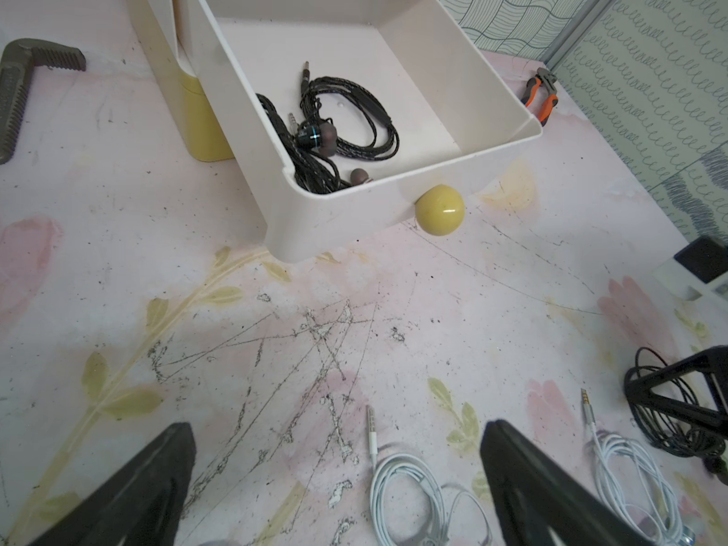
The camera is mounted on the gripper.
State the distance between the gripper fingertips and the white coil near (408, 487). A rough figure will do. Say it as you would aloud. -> Six inches.
